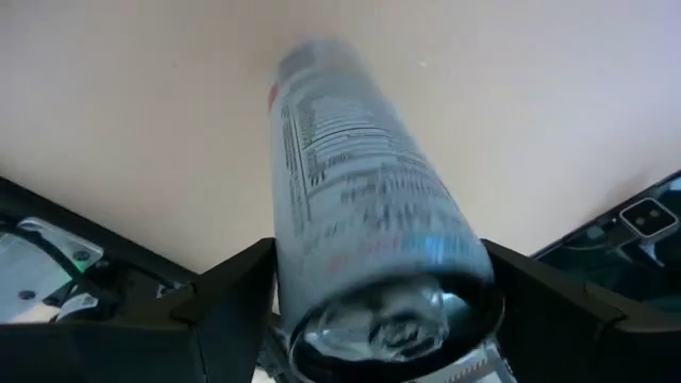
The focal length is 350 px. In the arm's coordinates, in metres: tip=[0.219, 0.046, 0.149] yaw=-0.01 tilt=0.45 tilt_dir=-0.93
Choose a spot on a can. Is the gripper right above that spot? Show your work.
Can: at (391, 299)
Spot straight below the gripper: (375, 254)
Offset right in the image ≈ -0.008 m (measured in the arm's xy plane; from this camera angle, the point appears right of the landing spot)
Offset up in the image ≈ 0.021 m (measured in the arm's xy plane; from this camera angle, the point appears below the landing spot)
Image right, in the arm's axes = (cos(yaw), sin(yaw)) = (cos(-0.01), sin(-0.01)) = (1.000, -0.010)
Image up, in the arm's axes = (-sin(yaw), cos(yaw)) = (0.010, 1.000)
Move = offset right * image right + offset up * image up = -0.008 * (1.000, -0.010) + 0.021 * (0.010, 1.000) = (-0.008, 0.021) m
Goal = tip + move = (0.219, 0.046) + (-0.008, 0.021) = (0.211, 0.067) m
Length of the move = sqrt((-0.008)^2 + 0.021^2) = 0.022 m
Lined up (within 0.02 m)? 0.022 >= 0.02, so no
